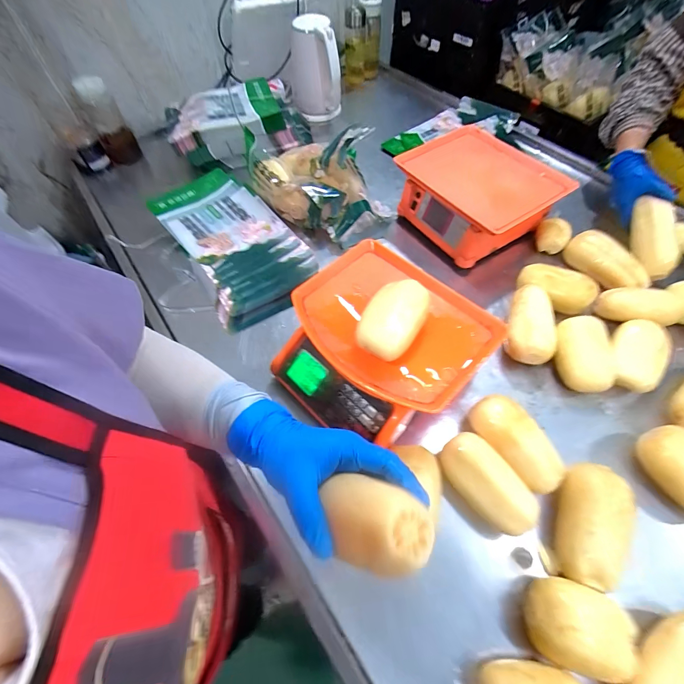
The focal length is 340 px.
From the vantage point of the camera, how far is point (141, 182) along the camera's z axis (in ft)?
3.204

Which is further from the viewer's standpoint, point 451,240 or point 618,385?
point 451,240

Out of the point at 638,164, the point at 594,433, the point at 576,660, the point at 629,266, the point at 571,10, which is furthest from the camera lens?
the point at 571,10

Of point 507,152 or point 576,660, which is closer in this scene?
point 576,660

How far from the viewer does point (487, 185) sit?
0.767m

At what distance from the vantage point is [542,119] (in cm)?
121.0

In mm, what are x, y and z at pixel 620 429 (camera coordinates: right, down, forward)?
(452, 141, 557)

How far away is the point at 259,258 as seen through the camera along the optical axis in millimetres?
730

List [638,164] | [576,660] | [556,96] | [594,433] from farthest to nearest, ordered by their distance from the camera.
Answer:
[556,96] → [638,164] → [594,433] → [576,660]

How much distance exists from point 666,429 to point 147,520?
66.4 centimetres

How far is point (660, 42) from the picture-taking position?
2.319 ft

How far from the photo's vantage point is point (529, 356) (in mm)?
573

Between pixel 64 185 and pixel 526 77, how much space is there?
5.002ft

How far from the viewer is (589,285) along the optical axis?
62.8 centimetres

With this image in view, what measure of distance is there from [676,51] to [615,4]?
123.0 cm

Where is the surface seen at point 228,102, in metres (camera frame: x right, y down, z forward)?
(-0.306, -0.648, 0.929)

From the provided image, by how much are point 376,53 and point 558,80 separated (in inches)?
23.80

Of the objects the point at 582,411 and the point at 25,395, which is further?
the point at 582,411

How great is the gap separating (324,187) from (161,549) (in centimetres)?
70.1

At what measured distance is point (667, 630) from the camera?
15.13 inches

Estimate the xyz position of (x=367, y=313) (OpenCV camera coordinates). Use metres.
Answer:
(0.037, -0.040, 0.485)

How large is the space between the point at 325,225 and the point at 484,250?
349 mm

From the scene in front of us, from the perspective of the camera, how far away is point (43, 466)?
174mm
